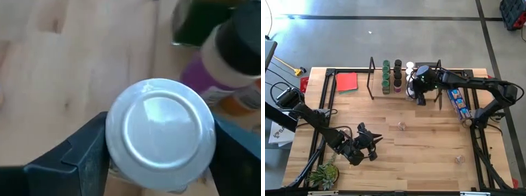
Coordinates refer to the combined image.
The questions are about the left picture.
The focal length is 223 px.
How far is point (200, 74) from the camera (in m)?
0.176
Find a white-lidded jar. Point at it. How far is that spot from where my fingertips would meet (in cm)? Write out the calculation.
Where the fingertips would meet: at (157, 121), depth ≈ 10.9 cm
White-lidded jar: at (159, 131), depth ≈ 8.1 cm
Forward = object depth - fingertip depth = 8.1 - 10.9 = -2.8 cm
Right of the fingertips ≈ -0.2 cm
Down from the fingertips ≈ -0.1 cm
Distance = √(forward² + right² + down²) = √((-2.8)² + (-0.2)² + (-0.1)²) = 2.8 cm
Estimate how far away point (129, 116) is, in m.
0.084
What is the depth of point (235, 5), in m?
0.183
